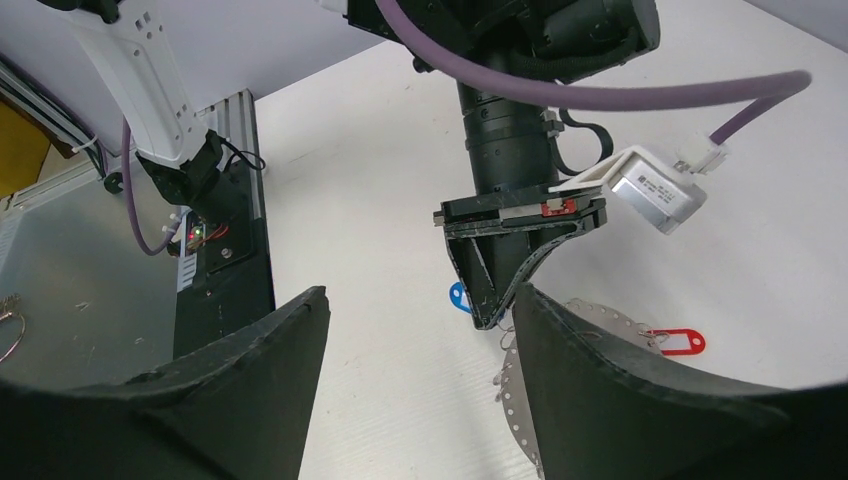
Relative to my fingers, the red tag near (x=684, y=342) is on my right.
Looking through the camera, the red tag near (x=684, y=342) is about 360 mm away.
